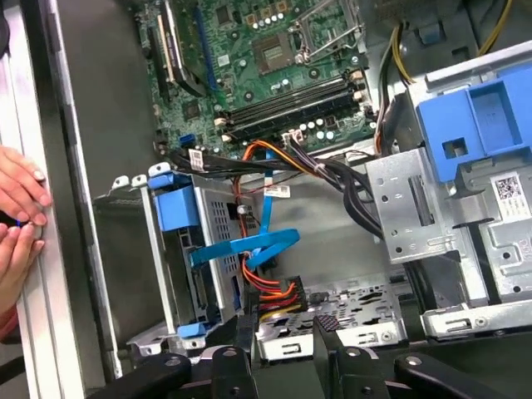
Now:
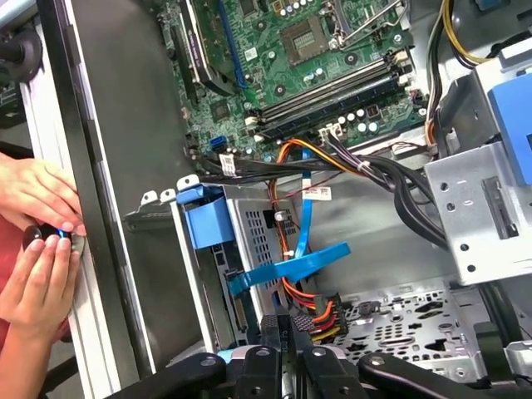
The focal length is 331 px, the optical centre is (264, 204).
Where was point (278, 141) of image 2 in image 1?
[244, 143]
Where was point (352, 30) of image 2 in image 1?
[316, 48]
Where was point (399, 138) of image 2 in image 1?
[352, 147]
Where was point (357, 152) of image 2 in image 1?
[315, 157]
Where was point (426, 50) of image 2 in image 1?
[378, 72]
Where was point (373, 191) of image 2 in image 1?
[328, 193]
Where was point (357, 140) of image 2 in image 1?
[316, 146]
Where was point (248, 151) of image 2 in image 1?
[215, 150]
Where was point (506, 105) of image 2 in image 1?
[428, 118]
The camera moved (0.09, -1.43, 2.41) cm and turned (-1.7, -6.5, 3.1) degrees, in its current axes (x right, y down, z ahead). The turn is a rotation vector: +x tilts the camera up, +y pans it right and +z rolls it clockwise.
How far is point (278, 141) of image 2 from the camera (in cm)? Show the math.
Match in image 1: (244, 143)
Lens distortion: small
Corrected for the turn = (244, 143) rotated by (1.7, 6.5, -3.1) degrees = (278, 133)
Disparity in y = 133 - 141 = -8 px, too small to triangulate
Depth: about 33.1 cm
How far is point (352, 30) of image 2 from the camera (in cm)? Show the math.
Match in image 1: (316, 48)
Lens distortion: small
Corrected for the turn = (316, 48) rotated by (1.7, 6.5, -3.1) degrees = (347, 28)
Disparity in x = 347 - 352 = -5 px, too small to triangulate
Depth: about 31.3 cm
